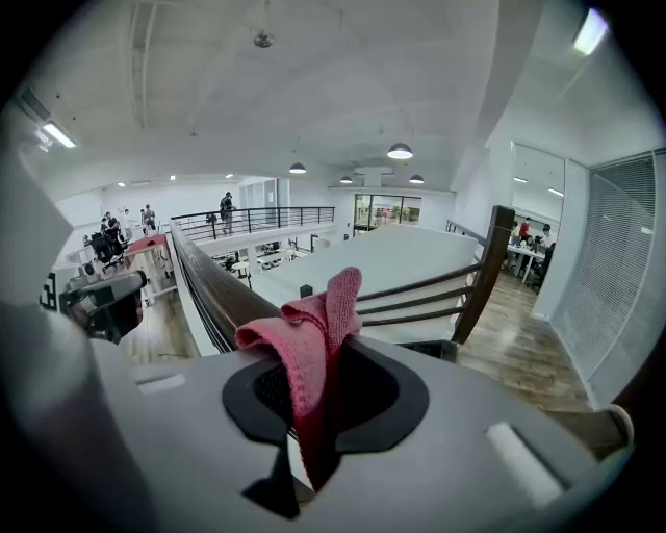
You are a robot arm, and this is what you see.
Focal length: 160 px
Input: How distant is point (252,131) from point (454,293) in m? Round it.
Output: 5.3
Input: So which is further, point (416,235) or point (350,148)?
Output: point (350,148)
Input: Distance of point (391,304) from the lens in m? Round it.
Output: 1.4
Input: How far is point (454,293) from me, looking through this camera in m? Round it.
Output: 1.0
Input: what is distance of point (295,246) to the camera
In m, please. Round it.
Output: 10.1
Input: how far away is point (252,131) from the camera in this shot
In m, please. Round it.
Output: 3.2
Input: I want to know how far point (419,187) is from the camera. In m, please. Round it.
Output: 4.9
